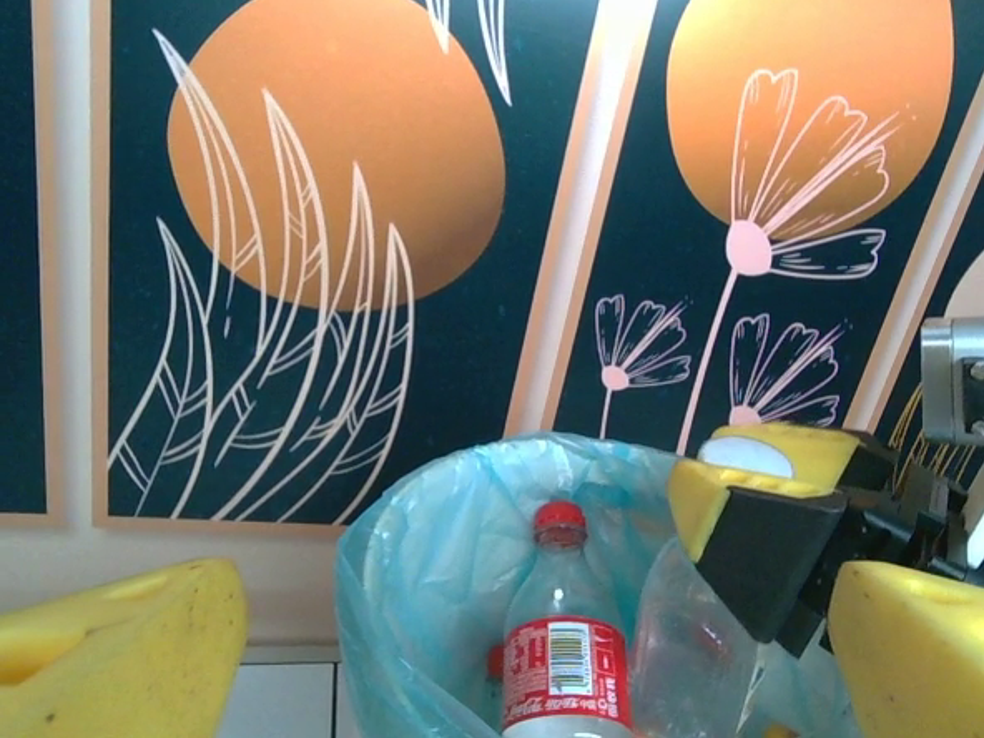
How far is the red-capped bottle at (562, 649) beyond where the jaws currently end, along the gripper axis in centimetres? A rough figure will do. Say it as you would aloud. Fifteen centimetres.
up/down in my cam frame to face the red-capped bottle at (562, 649) Down.
Is the red-capped bottle at (562, 649) leftwards compared to the claw? No.
